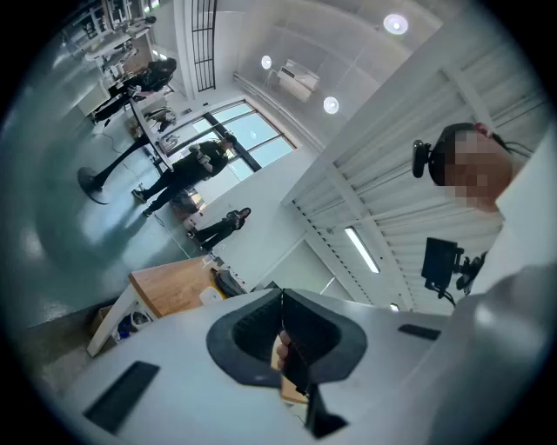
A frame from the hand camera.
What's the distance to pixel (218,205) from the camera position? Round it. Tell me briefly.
3.4 metres, roughly.
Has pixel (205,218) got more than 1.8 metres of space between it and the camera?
Yes.
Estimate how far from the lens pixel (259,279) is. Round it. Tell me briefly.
Its depth is about 3.4 metres.
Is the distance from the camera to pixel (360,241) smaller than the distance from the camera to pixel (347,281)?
Yes.
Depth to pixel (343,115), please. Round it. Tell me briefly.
I'd estimate 3.4 metres.
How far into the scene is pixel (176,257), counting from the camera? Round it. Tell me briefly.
I'd say 1.6 metres.
